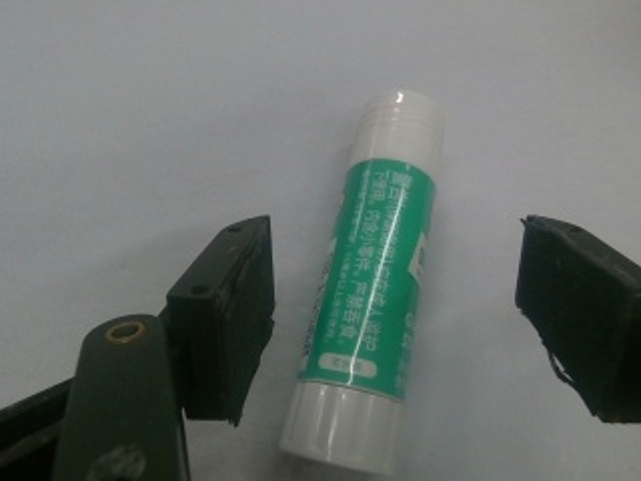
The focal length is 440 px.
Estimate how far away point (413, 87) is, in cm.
15.5
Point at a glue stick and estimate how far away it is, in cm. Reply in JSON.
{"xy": [341, 425], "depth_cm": 8.5}
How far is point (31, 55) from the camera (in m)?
0.137
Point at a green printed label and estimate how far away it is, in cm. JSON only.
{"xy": [357, 353], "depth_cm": 9.0}
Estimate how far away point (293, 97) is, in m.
0.145
